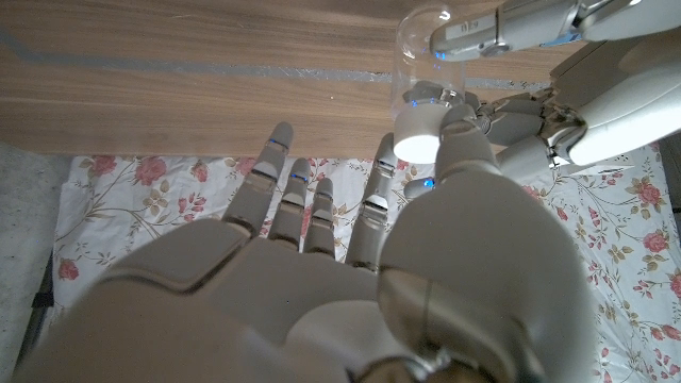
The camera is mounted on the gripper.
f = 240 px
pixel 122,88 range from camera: 32.9 cm
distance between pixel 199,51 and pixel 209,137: 20.5 cm
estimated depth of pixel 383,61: 31.6 cm
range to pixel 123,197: 49.1 cm
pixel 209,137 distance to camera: 46.0 cm
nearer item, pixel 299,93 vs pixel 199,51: pixel 199,51
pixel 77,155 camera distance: 48.5 cm
